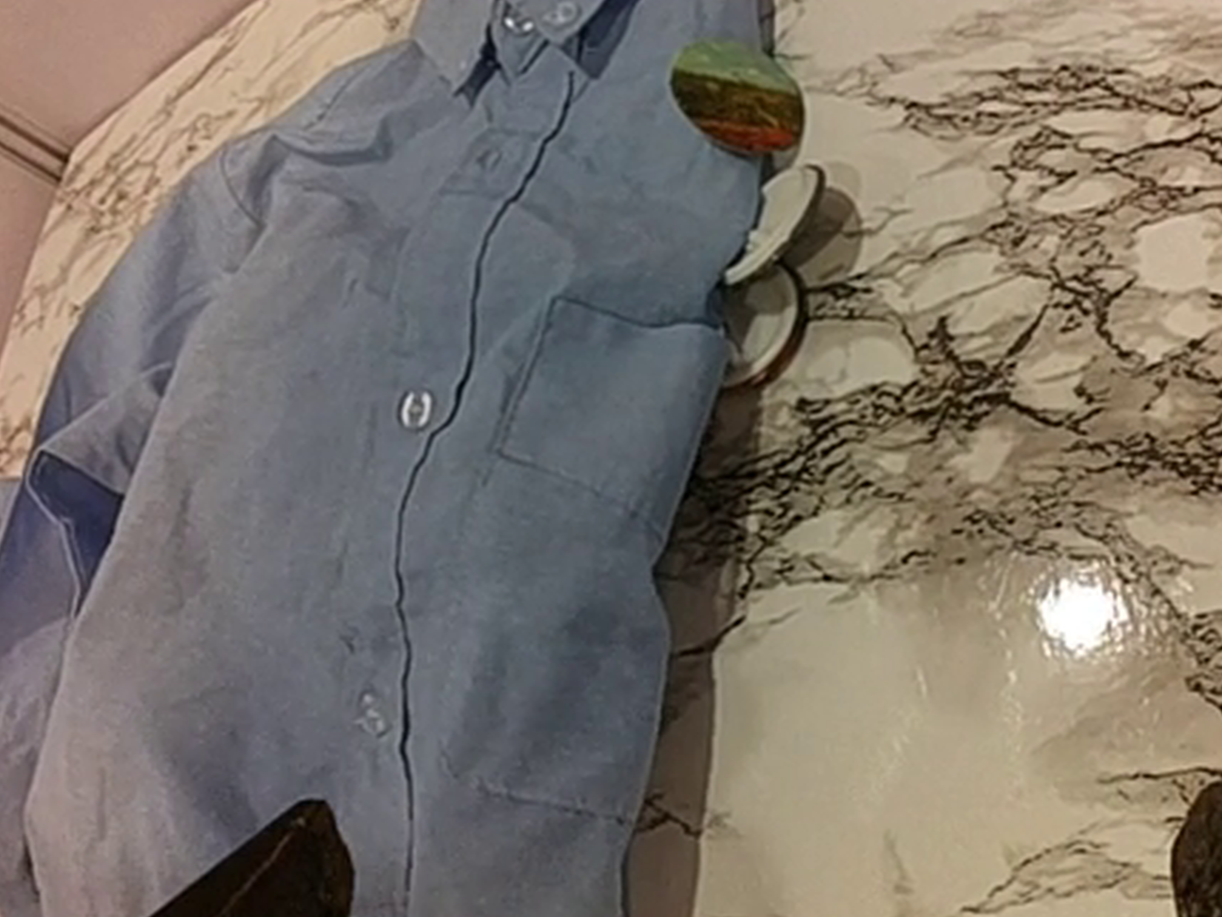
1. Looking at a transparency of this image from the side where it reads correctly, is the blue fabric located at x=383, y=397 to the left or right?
left
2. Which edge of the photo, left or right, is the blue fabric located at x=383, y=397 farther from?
right
